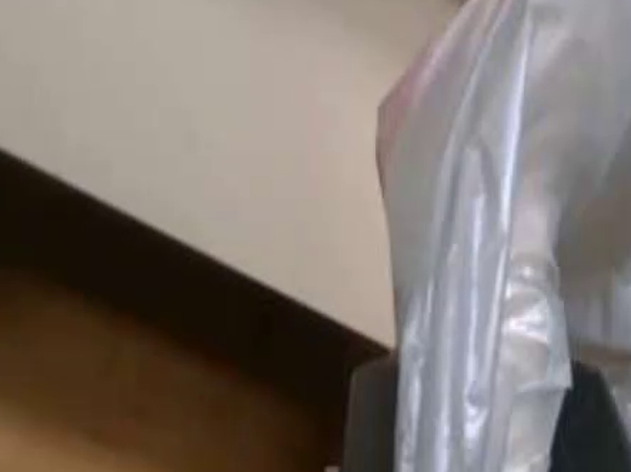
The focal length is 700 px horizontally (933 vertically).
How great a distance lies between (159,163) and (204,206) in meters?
0.023

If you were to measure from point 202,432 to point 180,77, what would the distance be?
290 mm

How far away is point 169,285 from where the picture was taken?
25.03 inches

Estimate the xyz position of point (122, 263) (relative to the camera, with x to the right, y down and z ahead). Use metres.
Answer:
(-0.163, 0.019, 0.630)

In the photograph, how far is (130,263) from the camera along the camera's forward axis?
63.5cm

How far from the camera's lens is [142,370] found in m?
0.561

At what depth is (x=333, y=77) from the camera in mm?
297

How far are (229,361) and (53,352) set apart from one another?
0.445 feet

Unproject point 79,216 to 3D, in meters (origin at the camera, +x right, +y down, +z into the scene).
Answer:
(-0.203, -0.011, 0.649)

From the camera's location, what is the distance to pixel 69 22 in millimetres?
298

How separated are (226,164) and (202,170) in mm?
11

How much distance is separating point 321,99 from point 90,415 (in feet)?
0.994

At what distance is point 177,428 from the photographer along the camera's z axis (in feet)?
1.757

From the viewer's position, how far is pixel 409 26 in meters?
0.285

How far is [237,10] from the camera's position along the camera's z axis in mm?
290

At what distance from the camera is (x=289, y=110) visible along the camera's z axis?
304 millimetres

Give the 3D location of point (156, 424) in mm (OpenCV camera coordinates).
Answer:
(-116, 106, 530)
